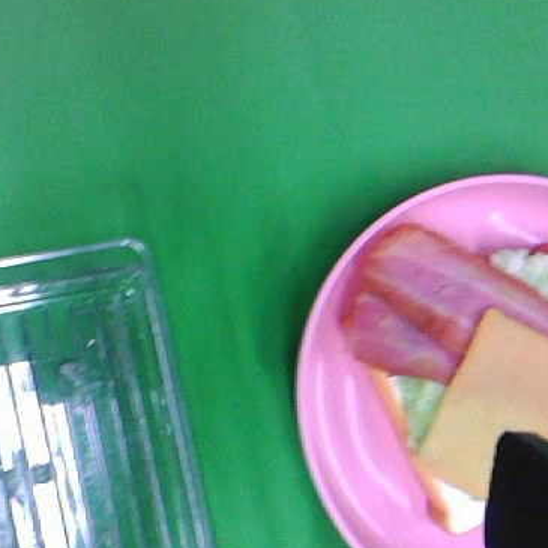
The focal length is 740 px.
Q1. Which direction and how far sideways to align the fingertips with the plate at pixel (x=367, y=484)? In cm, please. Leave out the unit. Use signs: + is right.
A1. 9

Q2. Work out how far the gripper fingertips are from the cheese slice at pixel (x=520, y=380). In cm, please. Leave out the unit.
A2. 26

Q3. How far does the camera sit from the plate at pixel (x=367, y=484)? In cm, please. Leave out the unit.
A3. 35

